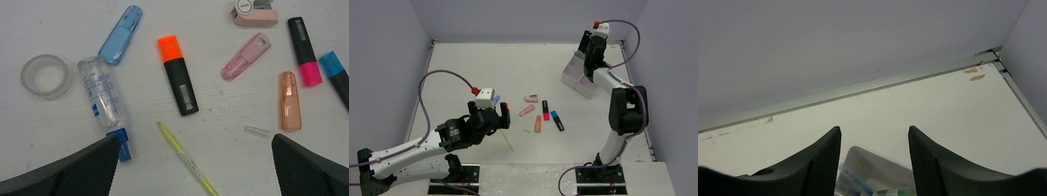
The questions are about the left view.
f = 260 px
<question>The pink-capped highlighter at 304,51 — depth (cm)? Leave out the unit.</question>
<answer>36.6</answer>
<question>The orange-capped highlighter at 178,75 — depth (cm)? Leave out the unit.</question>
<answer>32.5</answer>
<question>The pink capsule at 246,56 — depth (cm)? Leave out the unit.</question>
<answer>34.9</answer>
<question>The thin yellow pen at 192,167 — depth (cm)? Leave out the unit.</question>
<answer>31.9</answer>
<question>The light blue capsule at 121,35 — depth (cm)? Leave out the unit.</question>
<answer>32.0</answer>
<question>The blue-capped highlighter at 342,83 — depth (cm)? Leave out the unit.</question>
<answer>37.0</answer>
